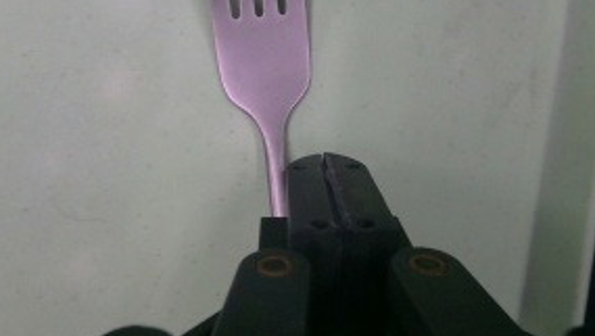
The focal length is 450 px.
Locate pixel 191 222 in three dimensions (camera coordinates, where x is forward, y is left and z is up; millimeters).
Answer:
(113, 27, -14)

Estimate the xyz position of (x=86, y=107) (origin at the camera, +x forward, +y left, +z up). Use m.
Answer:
(0.111, 0.053, 0.015)

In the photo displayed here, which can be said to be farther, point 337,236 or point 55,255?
point 55,255

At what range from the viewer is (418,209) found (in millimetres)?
117

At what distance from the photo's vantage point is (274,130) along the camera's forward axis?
0.371 feet

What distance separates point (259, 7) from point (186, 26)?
0.019 meters

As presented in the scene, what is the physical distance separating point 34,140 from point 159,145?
3.1cm

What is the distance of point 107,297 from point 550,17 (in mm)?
136

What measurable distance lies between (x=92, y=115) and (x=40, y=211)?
0.027 metres

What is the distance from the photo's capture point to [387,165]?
0.117m

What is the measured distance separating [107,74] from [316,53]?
2.09 inches

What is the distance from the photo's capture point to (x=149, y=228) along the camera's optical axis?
112 mm

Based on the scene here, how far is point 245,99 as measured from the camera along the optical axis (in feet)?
0.370

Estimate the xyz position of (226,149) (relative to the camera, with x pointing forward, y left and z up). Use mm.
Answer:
(114, 18, 5)

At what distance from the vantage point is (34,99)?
4.34 inches

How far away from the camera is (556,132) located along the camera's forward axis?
11.9cm

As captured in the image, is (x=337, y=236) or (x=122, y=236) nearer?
(x=337, y=236)

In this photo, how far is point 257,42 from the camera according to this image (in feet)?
0.372

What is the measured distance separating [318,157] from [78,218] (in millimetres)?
61

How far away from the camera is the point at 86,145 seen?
0.111 m
